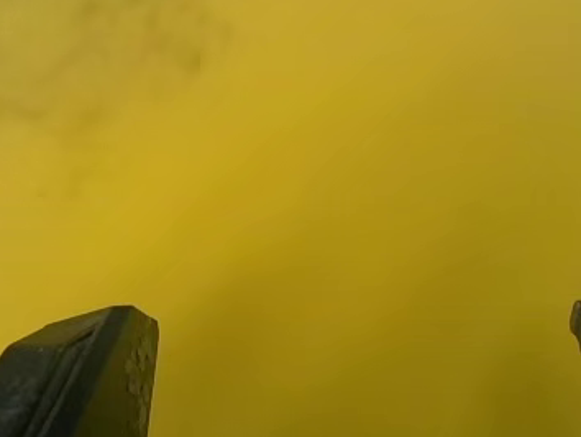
The spot at pixel <120, 426> — depth? Reply in plain English. It's about 0.078 metres away.
Along the viewing direction, how far away is the spot at pixel <7, 148>? Reply in plain English. About 0.165 metres from the camera.
Is it the case that the spot at pixel <100, 370> is closer to the camera than the spot at pixel <30, 64>? Yes.
Estimate the distance from the camera to the spot at pixel <43, 122>. Reply in plain English. Depth: 0.168 metres.
Which sits further from the lens, the spot at pixel <53, 183> or the spot at pixel <82, 12>? Reply in plain English. The spot at pixel <82, 12> is deeper.
So how far is the spot at pixel <82, 12> from the spot at pixel <120, 426>? Reply in plain English. 0.139 metres or so.
